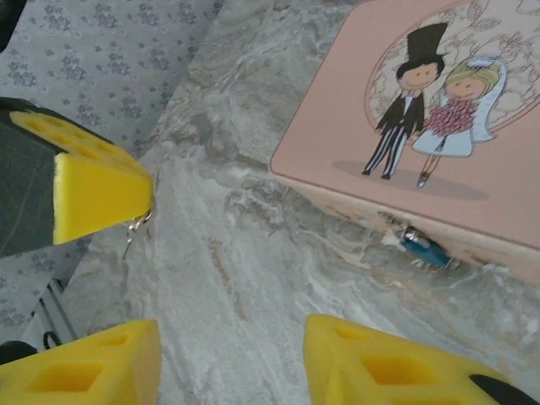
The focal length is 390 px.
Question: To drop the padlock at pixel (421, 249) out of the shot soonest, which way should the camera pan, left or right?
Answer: left

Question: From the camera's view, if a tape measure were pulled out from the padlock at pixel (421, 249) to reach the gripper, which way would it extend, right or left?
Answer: left

